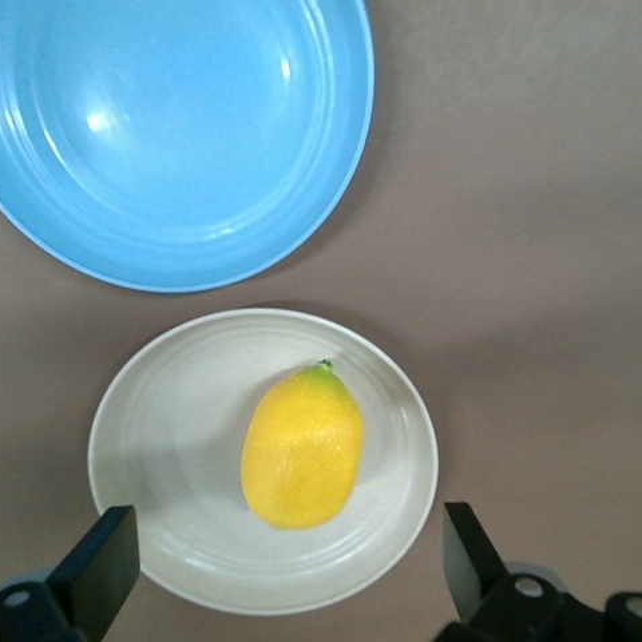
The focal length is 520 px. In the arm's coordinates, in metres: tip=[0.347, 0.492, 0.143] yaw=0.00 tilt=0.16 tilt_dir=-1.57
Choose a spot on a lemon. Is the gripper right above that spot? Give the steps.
Lemon: at (305, 431)
Going straight down, the gripper lands at: (301, 386)
Gap right in the image ~ 0.002 m
Gap up in the image ~ -0.016 m
Image right, in the arm's axes = (cos(yaw), sin(yaw)) = (cos(0.00), sin(0.00)) = (1.000, 0.000)
Image up, in the arm's axes = (-sin(yaw), cos(yaw)) = (0.000, 1.000)
Move = gap right * image right + gap up * image up = 0.002 * (1.000, 0.000) + (-0.016) * (0.000, 1.000) = (0.002, -0.016) m
Goal = tip + move = (0.347, 0.492) + (0.002, -0.016) = (0.349, 0.476) m
Length of the move = sqrt(0.002**2 + (-0.016)**2) = 0.016 m
Lined up (within 0.02 m)? 0.016 < 0.02, so yes
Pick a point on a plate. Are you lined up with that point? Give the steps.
Plate: at (171, 420)
Going straight down, the gripper lands at: (301, 386)
Gap right in the image ~ -0.076 m
Gap up in the image ~ -0.032 m
Image right, in the arm's axes = (cos(yaw), sin(yaw)) = (cos(0.00), sin(0.00)) = (1.000, 0.000)
Image up, in the arm's axes = (-sin(yaw), cos(yaw)) = (0.000, 1.000)
Move = gap right * image right + gap up * image up = -0.076 * (1.000, 0.000) + (-0.032) * (0.000, 1.000) = (-0.076, -0.032) m
Goal = tip + move = (0.347, 0.492) + (-0.076, -0.032) = (0.271, 0.460) m
Length of the move = sqrt((-0.076)**2 + (-0.032)**2) = 0.082 m
Lined up (within 0.02 m)? 0.082 >= 0.02, so no
